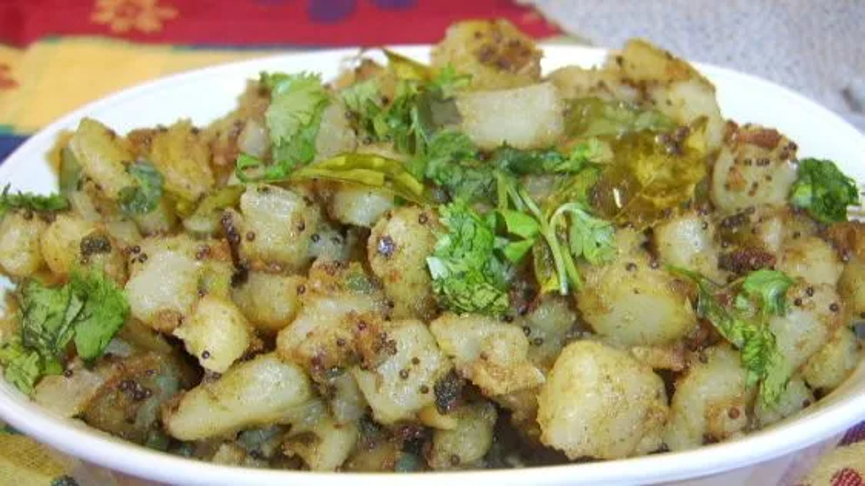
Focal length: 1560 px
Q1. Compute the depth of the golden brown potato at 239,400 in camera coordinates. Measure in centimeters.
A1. I'd say 36.2 centimeters.

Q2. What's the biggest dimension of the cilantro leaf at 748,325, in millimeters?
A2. It measures roughly 36 millimeters.

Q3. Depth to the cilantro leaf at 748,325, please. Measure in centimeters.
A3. I'd say 37.7 centimeters.

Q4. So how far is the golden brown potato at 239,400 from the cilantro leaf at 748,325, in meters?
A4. I get 0.123 meters.

